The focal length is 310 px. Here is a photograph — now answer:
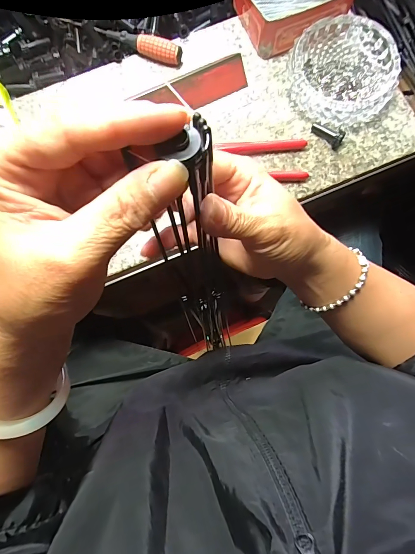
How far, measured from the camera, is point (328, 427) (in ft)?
0.761

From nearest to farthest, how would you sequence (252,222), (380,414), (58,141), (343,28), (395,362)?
(58,141) < (252,222) < (380,414) < (395,362) < (343,28)

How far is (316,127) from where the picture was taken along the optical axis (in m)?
0.372

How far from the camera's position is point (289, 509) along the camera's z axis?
0.588ft

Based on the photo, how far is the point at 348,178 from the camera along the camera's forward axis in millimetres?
364

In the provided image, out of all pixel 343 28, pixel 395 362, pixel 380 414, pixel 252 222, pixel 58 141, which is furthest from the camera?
pixel 343 28

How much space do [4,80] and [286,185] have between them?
1.219ft

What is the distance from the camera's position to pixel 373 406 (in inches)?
9.15

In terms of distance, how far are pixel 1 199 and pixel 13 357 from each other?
7.7 centimetres

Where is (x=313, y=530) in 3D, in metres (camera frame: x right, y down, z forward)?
(0.057, 0.136, 0.170)

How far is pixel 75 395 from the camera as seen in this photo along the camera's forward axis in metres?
0.461

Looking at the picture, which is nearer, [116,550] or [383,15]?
[116,550]

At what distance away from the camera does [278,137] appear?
37.7 centimetres

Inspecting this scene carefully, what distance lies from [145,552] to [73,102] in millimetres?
448

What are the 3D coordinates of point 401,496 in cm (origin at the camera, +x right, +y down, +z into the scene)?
(10.9, 12.3, 17.7)

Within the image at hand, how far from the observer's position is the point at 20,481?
21.7cm

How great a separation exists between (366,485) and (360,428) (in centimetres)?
3.9

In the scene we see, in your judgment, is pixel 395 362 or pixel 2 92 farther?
pixel 2 92

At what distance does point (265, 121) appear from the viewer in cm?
38.0

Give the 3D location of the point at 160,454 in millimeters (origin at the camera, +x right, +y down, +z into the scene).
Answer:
(-38, 142, 253)

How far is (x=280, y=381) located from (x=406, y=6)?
1.598 feet

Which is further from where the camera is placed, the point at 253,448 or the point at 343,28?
the point at 343,28

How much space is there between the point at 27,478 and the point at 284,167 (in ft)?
1.239
